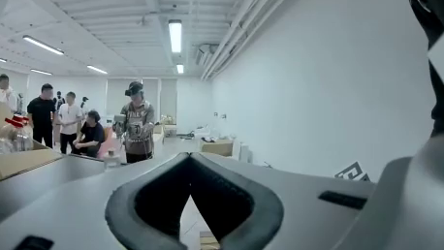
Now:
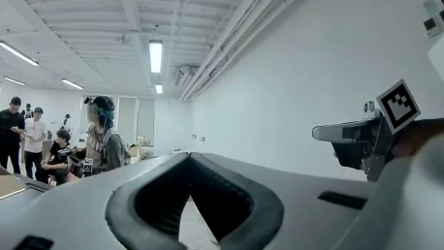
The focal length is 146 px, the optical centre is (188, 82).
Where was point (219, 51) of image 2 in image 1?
[238, 28]
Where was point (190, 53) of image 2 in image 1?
[209, 31]
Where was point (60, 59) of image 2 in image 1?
[84, 47]
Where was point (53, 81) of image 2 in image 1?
[79, 68]
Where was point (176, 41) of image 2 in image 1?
[195, 19]
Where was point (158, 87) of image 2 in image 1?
[179, 67]
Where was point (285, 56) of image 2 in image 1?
[304, 31]
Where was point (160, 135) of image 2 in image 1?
[183, 113]
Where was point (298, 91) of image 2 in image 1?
[316, 66]
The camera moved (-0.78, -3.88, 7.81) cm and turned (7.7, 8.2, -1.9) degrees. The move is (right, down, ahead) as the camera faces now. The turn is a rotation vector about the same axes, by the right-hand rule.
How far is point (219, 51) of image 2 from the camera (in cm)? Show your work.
In image 1: (238, 28)
Lens distortion: small
Corrected for the turn = (238, 28) rotated by (-7.7, -8.2, 1.9) degrees = (215, 52)
Disparity in x = 215 - 219 = -4 px, too small to triangulate
Estimated depth ~ 226.0 cm
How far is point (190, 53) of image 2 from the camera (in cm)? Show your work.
In image 1: (209, 31)
Lens distortion: small
Corrected for the turn = (209, 31) rotated by (-7.7, -8.2, 1.9) degrees = (189, 53)
Disparity in x = 189 - 190 = -1 px, too small to triangulate
Estimated depth ~ 294.1 cm
